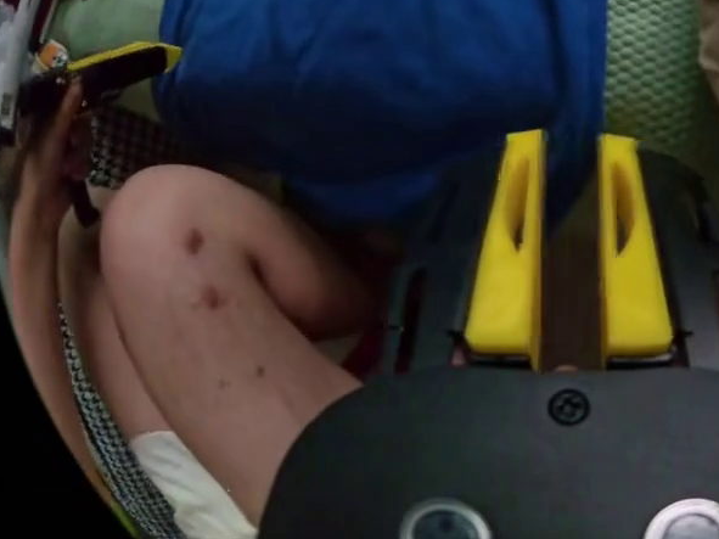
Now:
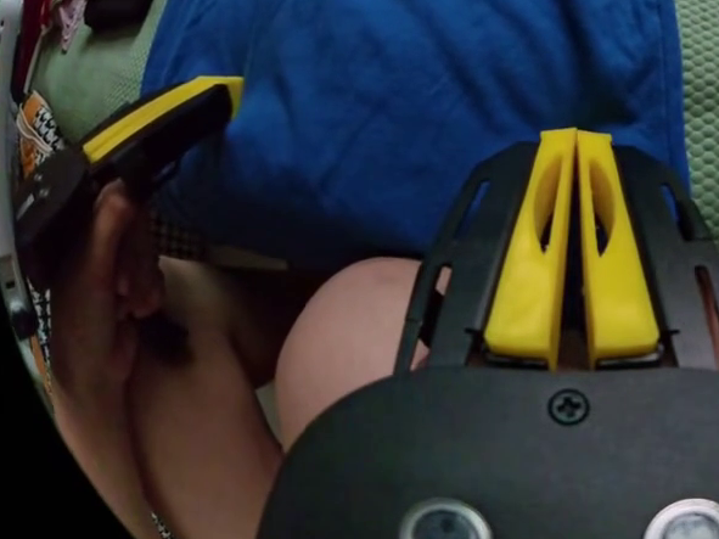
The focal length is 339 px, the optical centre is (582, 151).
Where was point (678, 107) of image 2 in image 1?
[603, 6]
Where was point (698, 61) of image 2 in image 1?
out of view
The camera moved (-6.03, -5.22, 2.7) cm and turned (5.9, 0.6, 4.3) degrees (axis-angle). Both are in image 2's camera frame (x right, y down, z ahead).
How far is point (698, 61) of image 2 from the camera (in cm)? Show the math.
In image 1: out of view, so can't triangulate
Depth ≈ 22.5 cm
